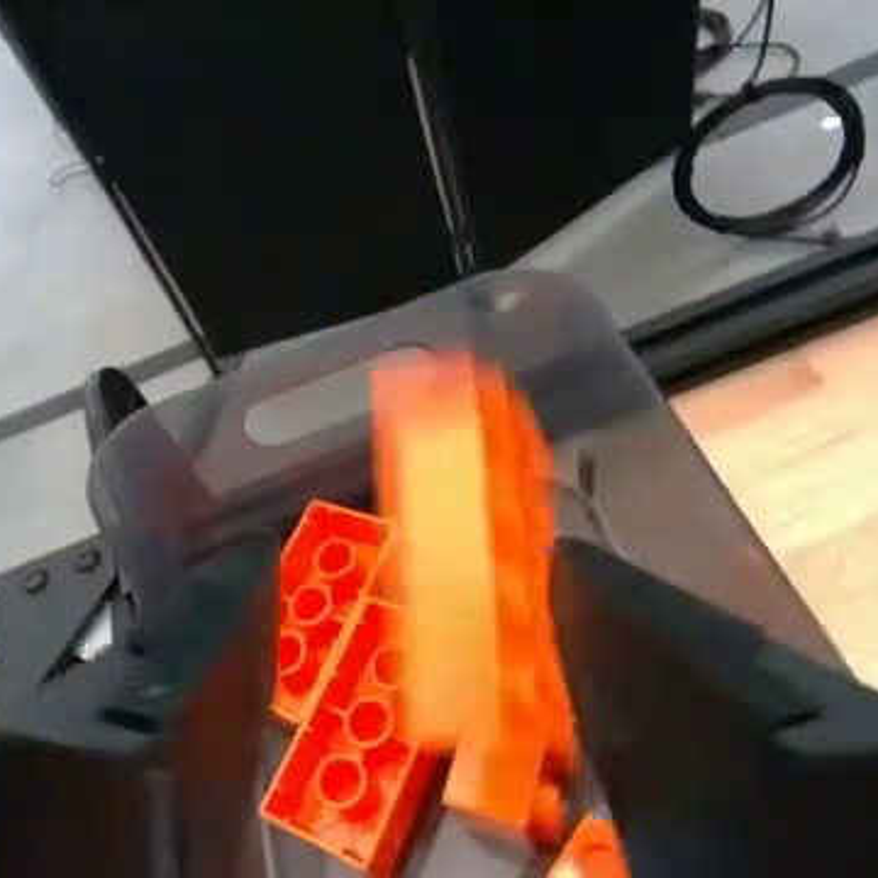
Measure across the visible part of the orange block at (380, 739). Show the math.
Real size ≈ 3.3 cm
Edge pixels: (313, 707), (430, 763)
Apparent size = √((430 − 313)² + (763 − 707)²) = 130 px
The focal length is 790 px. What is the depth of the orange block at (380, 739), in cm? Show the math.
Distance from the camera = focal length × real size ÷ apparent size = 790 × 3.3 ÷ 130 = 20.1 cm
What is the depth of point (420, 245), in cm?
139.8
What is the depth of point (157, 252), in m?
1.39
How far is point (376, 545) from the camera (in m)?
0.24
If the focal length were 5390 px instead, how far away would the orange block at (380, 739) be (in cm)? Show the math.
Distance from the camera = focal length × real size ÷ apparent size = 5390 × 3.3 ÷ 130 = 136.8 cm
